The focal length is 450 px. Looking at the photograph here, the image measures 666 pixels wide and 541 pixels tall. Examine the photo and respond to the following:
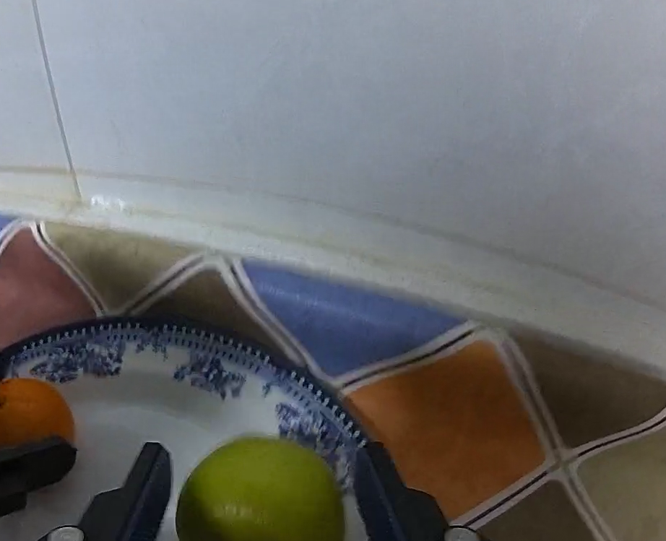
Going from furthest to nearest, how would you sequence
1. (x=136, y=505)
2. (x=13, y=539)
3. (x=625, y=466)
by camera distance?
(x=625, y=466)
(x=13, y=539)
(x=136, y=505)

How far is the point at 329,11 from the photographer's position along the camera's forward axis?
12.9 centimetres

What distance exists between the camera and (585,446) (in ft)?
0.516

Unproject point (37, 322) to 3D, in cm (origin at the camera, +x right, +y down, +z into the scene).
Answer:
(-15.1, 2.3, 19.2)

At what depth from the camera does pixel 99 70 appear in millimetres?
156

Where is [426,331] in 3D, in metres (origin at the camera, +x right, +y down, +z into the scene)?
(0.035, 0.022, 0.164)

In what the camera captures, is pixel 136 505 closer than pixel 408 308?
Yes

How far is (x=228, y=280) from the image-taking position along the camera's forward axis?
0.172m

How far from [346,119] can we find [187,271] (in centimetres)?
8.8

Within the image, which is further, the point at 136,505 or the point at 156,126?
the point at 156,126

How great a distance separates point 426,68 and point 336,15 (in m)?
0.033

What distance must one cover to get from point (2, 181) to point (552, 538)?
332 millimetres

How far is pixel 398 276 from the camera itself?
175 mm

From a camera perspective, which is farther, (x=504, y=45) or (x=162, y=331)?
(x=162, y=331)

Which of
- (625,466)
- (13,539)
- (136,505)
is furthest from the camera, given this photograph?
(625,466)

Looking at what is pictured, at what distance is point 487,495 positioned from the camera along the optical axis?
0.152 meters

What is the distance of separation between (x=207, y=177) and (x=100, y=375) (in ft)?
0.317

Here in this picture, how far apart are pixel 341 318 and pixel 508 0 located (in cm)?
12.9

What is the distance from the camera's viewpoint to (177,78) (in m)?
0.154

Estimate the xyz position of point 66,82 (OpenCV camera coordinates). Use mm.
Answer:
(-114, -90, 161)

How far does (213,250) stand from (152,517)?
0.390 feet

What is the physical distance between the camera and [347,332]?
0.170 metres

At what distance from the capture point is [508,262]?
0.170 meters
